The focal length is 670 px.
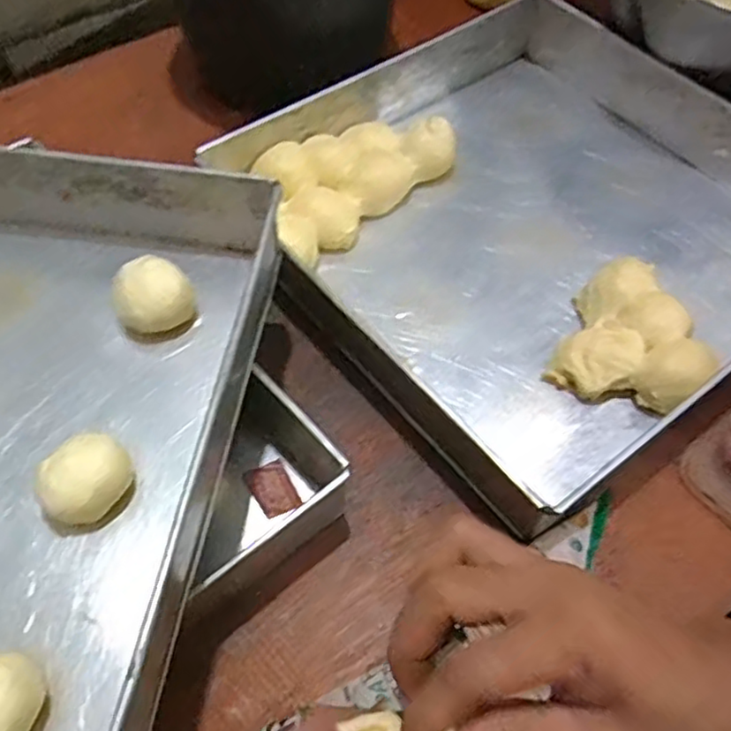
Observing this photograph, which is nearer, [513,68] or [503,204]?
[503,204]

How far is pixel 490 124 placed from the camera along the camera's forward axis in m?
0.729

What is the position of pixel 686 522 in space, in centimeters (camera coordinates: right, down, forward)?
(22.4, 11.1, 46.1)

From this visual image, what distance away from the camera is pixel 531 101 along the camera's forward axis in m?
0.752

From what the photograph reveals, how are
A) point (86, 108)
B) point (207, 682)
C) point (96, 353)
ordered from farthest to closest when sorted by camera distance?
point (86, 108) > point (96, 353) > point (207, 682)

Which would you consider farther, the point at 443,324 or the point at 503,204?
the point at 503,204

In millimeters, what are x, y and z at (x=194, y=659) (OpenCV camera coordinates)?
(-105, 181, 392)

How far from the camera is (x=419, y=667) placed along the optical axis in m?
0.217

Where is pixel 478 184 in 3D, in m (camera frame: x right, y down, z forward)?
(0.108, -0.167, 0.663)

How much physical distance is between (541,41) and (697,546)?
0.555 meters

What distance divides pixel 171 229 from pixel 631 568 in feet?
1.317

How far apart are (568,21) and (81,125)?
51.2 cm

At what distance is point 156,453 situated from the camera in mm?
405

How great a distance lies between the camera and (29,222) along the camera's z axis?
0.516 m

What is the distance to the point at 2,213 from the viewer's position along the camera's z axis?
514 millimetres

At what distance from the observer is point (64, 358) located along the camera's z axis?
0.452m

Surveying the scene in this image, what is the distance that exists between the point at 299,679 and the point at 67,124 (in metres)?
0.623

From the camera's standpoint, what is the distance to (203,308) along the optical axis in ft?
1.545

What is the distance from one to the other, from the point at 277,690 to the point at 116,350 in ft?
0.813

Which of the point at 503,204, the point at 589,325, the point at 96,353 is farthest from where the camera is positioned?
the point at 503,204

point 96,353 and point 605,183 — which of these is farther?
point 605,183

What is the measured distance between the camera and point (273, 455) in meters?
0.477

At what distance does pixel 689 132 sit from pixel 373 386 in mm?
403
